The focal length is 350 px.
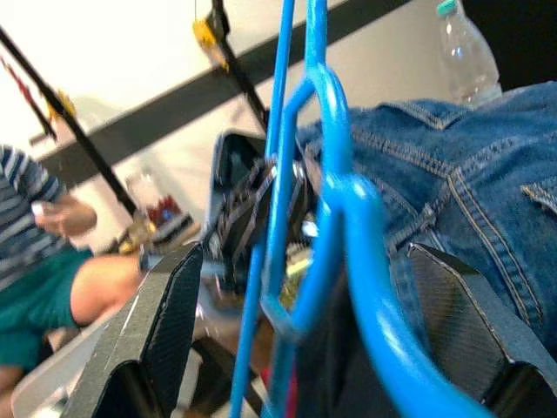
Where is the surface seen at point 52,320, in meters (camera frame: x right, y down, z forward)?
(-0.637, 0.319, 0.984)

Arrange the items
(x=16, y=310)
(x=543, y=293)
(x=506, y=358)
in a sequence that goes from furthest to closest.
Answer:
(x=16, y=310), (x=543, y=293), (x=506, y=358)

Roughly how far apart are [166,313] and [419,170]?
0.294 metres

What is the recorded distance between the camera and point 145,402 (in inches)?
2.82

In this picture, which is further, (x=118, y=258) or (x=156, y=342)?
(x=118, y=258)

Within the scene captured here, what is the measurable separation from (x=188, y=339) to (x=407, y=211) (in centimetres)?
26.8

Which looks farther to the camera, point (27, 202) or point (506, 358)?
point (27, 202)

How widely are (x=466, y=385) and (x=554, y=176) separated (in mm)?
223

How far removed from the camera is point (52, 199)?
1081 millimetres

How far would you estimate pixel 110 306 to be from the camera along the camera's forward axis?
94.1 cm

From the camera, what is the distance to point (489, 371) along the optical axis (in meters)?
0.070

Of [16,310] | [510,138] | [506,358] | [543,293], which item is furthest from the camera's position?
[16,310]

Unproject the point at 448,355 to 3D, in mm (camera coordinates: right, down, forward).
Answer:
(41, 36, 86)

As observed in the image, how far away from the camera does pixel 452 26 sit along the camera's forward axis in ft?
1.975

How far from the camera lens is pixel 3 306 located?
974 mm

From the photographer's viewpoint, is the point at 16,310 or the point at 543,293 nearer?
the point at 543,293

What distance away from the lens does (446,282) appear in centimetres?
8.8

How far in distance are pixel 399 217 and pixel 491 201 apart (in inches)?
3.29

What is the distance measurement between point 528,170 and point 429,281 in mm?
211

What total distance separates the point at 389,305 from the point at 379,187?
0.287 meters

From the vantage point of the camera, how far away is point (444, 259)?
9.1 cm

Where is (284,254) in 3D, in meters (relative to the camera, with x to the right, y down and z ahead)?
(0.002, 0.019, 0.137)

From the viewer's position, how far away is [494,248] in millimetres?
229
